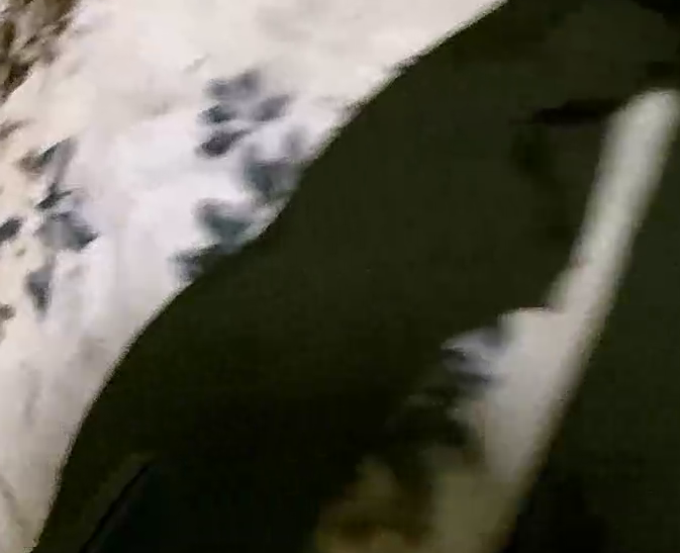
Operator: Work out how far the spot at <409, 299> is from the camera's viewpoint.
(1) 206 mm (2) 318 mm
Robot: 1
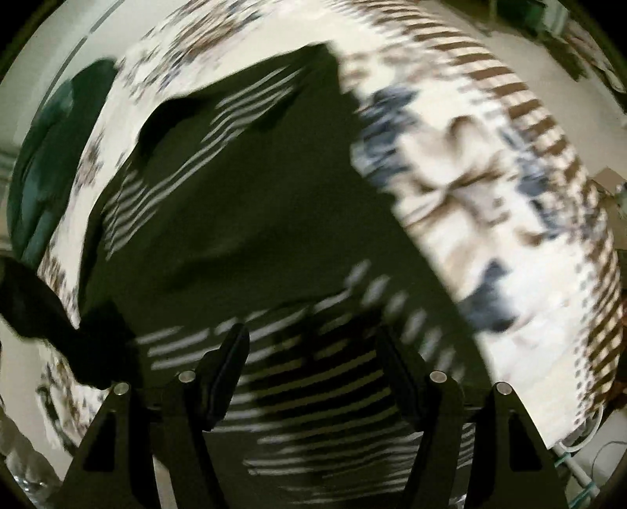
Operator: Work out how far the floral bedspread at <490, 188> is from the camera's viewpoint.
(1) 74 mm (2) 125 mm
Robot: 2
